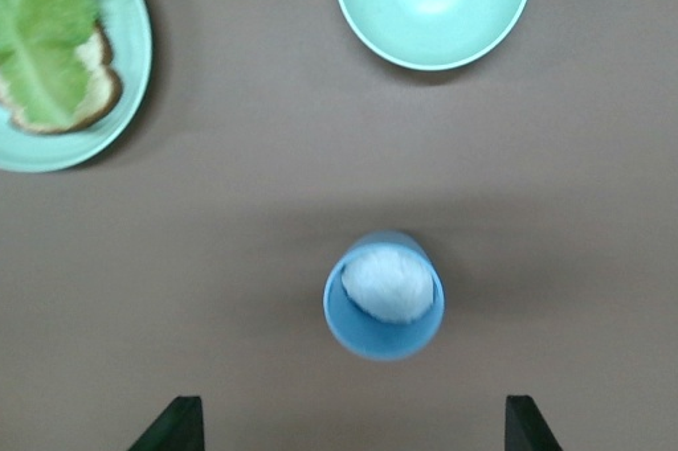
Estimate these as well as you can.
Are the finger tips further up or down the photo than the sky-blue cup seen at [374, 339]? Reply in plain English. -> The finger tips are further down in the photo.
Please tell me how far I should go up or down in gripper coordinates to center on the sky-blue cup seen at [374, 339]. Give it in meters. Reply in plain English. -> The gripper's vertical error to the sky-blue cup seen at [374, 339], expressed in its own frame, is 0.046 meters down.
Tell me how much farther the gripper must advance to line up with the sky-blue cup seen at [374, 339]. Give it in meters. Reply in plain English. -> The remaining forward travel before the fingers are even with the sky-blue cup seen at [374, 339] is 0.202 meters.
